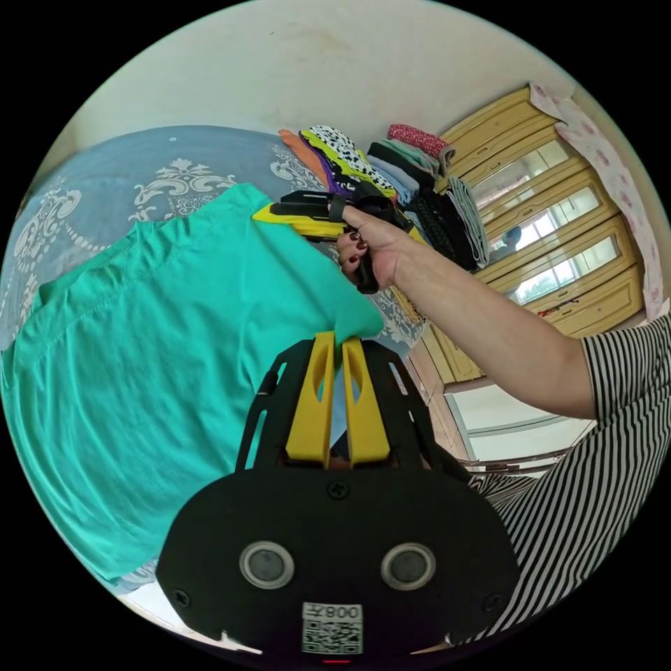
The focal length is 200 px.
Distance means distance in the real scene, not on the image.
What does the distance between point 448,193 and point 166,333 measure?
6.017ft

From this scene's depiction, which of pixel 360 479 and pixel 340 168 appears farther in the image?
pixel 340 168

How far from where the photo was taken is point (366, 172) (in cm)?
88.5

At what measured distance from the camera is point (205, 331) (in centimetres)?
36.5

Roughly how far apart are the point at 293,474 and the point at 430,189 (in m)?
1.990

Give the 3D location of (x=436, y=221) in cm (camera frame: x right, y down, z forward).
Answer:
(77.0, -95.5, 126.9)

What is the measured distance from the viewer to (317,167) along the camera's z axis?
3.053ft

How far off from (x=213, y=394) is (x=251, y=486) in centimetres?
36.3

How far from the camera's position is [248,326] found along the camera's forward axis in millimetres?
422

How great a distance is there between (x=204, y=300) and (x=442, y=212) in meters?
1.660

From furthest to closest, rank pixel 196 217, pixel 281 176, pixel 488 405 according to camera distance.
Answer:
pixel 488 405 > pixel 281 176 > pixel 196 217

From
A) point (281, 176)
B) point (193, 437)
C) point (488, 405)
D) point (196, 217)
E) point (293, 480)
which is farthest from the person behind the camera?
point (488, 405)

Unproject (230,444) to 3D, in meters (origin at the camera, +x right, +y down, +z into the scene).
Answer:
(-0.206, 0.194, 0.310)

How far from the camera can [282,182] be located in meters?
0.749

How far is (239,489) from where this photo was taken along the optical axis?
0.045 m

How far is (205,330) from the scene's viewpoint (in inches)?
14.43

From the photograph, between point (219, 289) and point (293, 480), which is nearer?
point (293, 480)

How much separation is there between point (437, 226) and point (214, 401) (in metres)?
1.720

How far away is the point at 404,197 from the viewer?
1.361m

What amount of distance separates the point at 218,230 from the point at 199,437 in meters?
0.508

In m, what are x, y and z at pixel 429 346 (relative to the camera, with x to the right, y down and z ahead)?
(1.428, 0.061, 2.914)

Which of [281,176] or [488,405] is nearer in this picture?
[281,176]

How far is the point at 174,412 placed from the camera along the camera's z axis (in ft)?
0.887
